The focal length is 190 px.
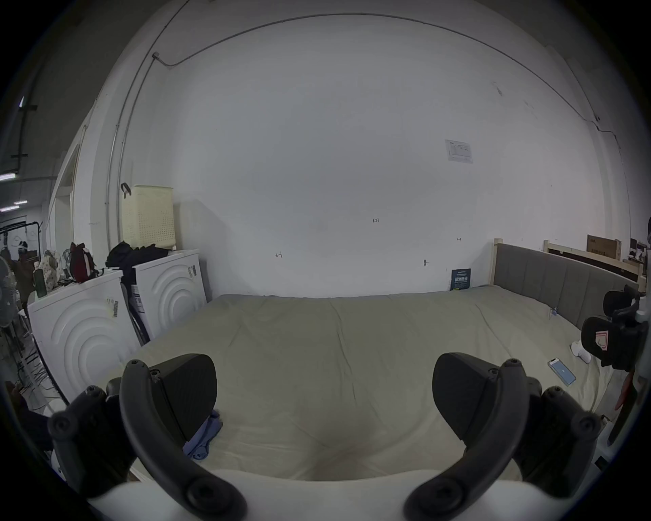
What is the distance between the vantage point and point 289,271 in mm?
1265

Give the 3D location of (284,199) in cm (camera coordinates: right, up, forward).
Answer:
(-26.9, 39.9, 118.9)

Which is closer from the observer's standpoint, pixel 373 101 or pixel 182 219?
pixel 373 101

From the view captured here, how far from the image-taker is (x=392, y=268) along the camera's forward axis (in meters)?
1.204

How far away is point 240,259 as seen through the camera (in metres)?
1.288

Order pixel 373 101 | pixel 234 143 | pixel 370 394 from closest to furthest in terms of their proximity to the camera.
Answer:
pixel 370 394, pixel 373 101, pixel 234 143

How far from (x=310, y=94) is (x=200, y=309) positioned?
5.233ft

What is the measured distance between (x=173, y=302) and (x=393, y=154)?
1650 mm

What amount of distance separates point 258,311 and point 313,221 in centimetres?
63.5

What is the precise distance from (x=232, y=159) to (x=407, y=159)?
3.984 ft

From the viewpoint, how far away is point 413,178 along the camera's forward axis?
109.1 cm

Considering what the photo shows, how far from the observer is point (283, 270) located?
1.267 m

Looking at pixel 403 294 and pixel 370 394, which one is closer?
pixel 370 394

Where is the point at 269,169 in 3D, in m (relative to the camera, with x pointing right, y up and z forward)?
(-0.375, 0.615, 1.159)

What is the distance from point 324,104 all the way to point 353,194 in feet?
2.290

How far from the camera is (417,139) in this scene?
1.033 m

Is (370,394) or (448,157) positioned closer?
(370,394)

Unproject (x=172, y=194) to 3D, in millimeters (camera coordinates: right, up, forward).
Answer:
(-1182, 516, 1116)

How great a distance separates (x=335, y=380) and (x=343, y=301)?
0.605m

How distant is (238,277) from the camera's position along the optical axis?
1.314 meters

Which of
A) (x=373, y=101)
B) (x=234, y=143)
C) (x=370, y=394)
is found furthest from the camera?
(x=234, y=143)

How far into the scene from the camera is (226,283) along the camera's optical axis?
133.3 centimetres

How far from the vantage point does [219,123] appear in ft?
3.644
